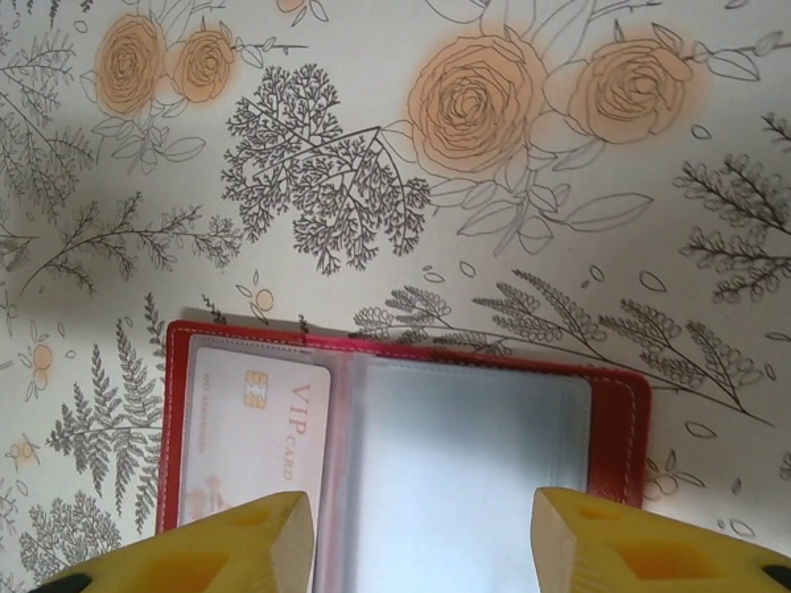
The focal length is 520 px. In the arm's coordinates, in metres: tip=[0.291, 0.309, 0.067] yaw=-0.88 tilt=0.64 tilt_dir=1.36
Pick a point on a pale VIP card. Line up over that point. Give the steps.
Pale VIP card: at (254, 424)
Spot straight below the gripper: (502, 454)
Error right in the image ≈ -0.080 m
Error up in the image ≈ 0.005 m
Image right, in the arm's axes = (cos(yaw), sin(yaw)) = (cos(-0.88), sin(-0.88)) = (0.637, -0.771)
Image up, in the arm's axes = (-sin(yaw), cos(yaw)) = (0.771, 0.637)
Move = error right · image right + error up · image up = -0.080 · (0.637, -0.771) + 0.005 · (0.771, 0.637) = (-0.047, 0.065) m
Goal = tip + move = (0.291, 0.309) + (-0.047, 0.065) = (0.244, 0.374) m
Length of the move = √((-0.047)² + 0.065²) = 0.080 m
Lined up to begin with (within 0.02 m)? 0.080 ≥ 0.02, so no
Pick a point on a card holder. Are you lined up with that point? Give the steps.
Card holder: at (398, 435)
Spot straight below the gripper: (502, 454)
Error right in the image ≈ -0.031 m
Error up in the image ≈ 0.003 m
Image right, in the arm's axes = (cos(yaw), sin(yaw)) = (cos(-0.88), sin(-0.88)) = (0.637, -0.771)
Image up, in the arm's axes = (-sin(yaw), cos(yaw)) = (0.771, 0.637)
Move = error right · image right + error up · image up = -0.031 · (0.637, -0.771) + 0.003 · (0.771, 0.637) = (-0.017, 0.026) m
Goal = tip + move = (0.291, 0.309) + (-0.017, 0.026) = (0.274, 0.335) m
Length of the move = √((-0.017)² + 0.026²) = 0.031 m
Lined up (within 0.02 m)? 0.031 ≥ 0.02, so no
